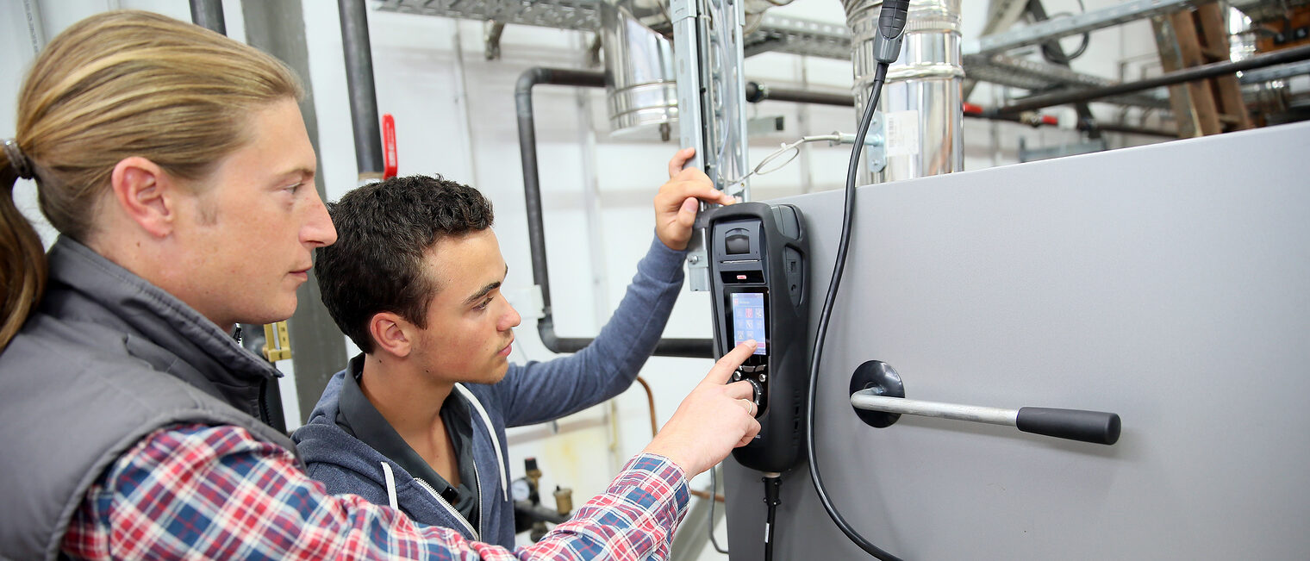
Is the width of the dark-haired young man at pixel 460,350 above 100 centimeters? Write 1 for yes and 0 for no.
0
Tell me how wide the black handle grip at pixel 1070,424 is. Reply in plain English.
2.4 centimeters or so.
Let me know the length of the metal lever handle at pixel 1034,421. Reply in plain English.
Looks like 24.7 centimeters.
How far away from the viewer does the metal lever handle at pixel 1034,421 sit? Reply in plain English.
Somewhere near 68.4 centimeters.
